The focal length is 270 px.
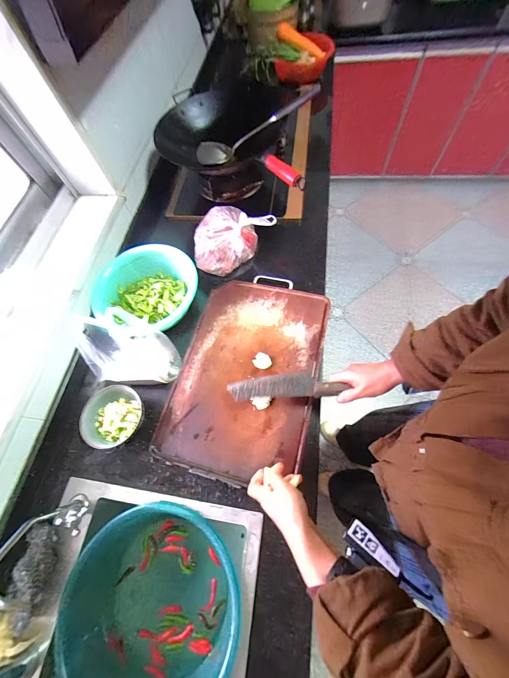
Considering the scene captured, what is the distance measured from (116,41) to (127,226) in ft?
2.670

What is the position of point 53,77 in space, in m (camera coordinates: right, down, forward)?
(-0.393, -0.513, 0.522)

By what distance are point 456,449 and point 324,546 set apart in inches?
8.50

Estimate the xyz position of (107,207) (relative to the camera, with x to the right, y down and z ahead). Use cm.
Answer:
(-41.0, -36.7, 74.5)

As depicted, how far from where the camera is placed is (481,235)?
1643mm

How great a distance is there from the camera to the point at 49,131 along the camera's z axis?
1.955 feet

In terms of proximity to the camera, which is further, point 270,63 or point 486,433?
point 270,63

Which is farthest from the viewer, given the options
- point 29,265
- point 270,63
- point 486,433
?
point 270,63

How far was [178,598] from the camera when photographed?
0.517 m

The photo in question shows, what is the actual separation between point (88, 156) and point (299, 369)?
70.9 centimetres

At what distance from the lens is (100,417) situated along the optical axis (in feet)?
1.877

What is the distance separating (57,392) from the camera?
59.7 cm

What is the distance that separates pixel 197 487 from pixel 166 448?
0.327ft

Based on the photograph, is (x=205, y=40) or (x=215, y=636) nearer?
(x=215, y=636)

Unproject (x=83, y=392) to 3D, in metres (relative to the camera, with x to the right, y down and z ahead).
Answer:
(-0.414, 0.128, 0.646)

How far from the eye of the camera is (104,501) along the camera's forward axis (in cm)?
54.0

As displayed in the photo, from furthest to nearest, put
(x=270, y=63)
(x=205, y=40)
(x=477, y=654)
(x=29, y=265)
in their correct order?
(x=205, y=40)
(x=270, y=63)
(x=29, y=265)
(x=477, y=654)

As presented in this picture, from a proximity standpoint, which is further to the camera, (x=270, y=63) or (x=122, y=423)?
(x=270, y=63)

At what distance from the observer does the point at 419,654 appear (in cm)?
23.8

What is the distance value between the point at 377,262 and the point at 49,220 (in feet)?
5.250

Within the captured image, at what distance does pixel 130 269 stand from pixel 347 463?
113.4cm

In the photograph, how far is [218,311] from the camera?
658 millimetres

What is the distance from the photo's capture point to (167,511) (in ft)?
1.688
